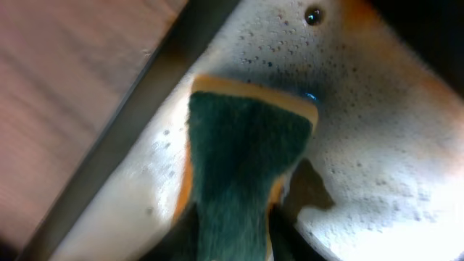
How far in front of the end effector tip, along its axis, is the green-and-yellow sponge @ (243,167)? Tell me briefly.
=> 0.009 m from the fingertips.
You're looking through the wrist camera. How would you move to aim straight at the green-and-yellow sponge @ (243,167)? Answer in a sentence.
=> Jog 0.005 m right and 0.017 m up.
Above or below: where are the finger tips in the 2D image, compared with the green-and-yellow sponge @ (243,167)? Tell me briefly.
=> The finger tips appear below the green-and-yellow sponge @ (243,167) in the 2D image.
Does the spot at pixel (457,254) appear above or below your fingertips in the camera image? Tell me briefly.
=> The spot at pixel (457,254) appears below the fingertips in the camera image.
